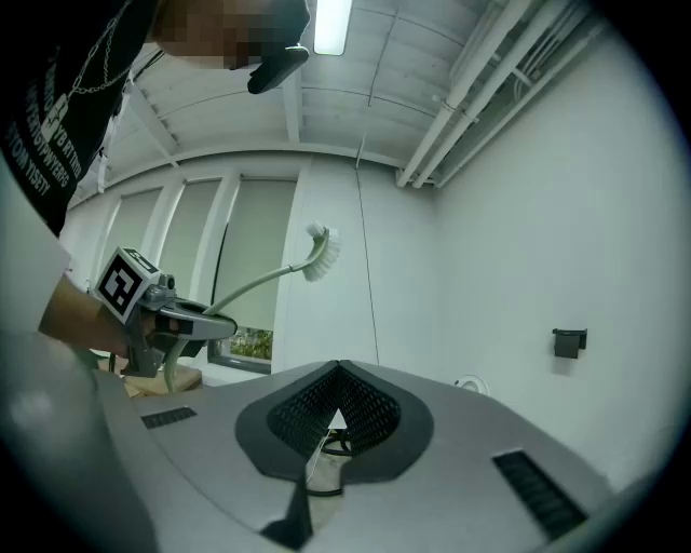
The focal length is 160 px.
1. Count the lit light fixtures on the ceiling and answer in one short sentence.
There is one lit light fixture.
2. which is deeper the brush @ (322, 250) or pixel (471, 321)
Pixel (471, 321) sits farther back.
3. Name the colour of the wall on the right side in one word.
White
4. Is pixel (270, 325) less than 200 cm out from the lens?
Yes.
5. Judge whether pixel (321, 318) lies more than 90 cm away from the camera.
Yes.
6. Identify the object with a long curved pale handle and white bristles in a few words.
A toilet brush
